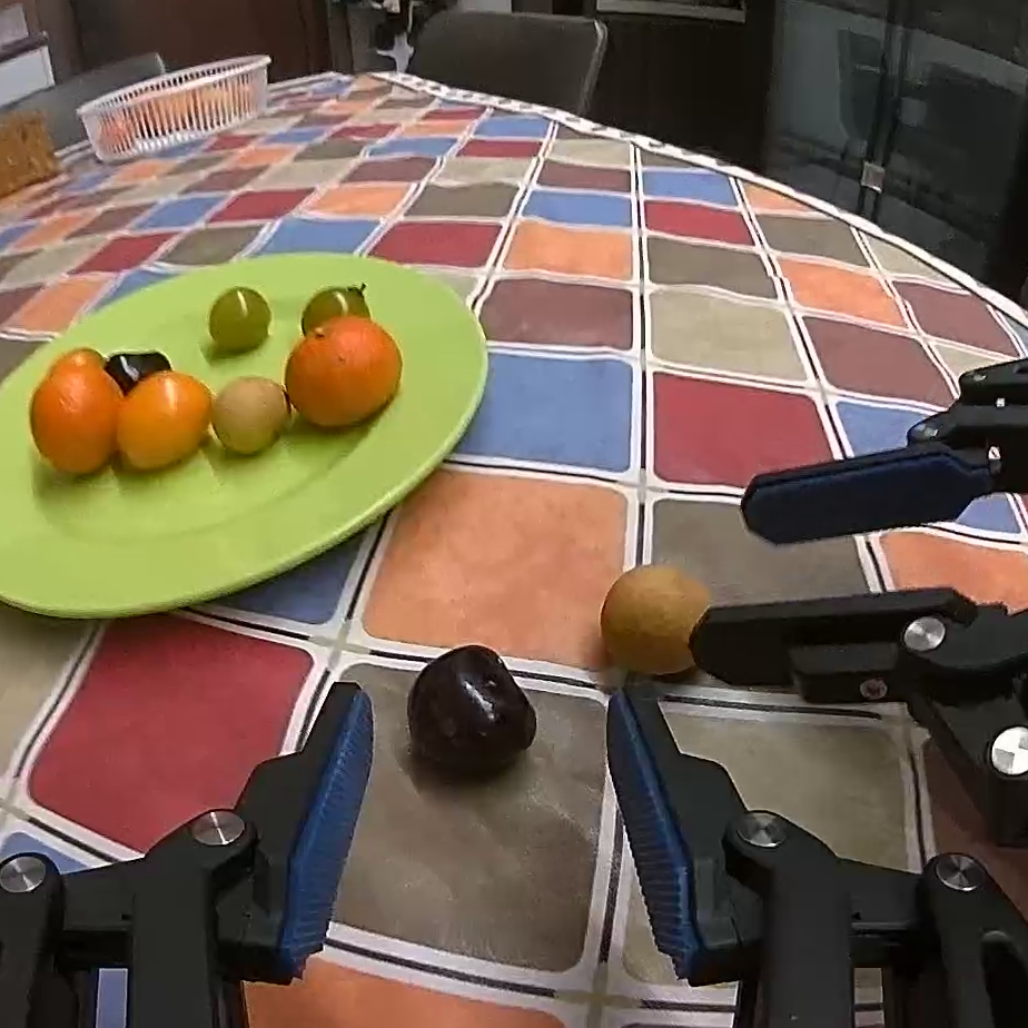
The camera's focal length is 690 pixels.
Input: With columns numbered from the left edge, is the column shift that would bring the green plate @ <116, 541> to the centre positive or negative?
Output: positive
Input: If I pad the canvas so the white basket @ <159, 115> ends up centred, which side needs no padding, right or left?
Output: right
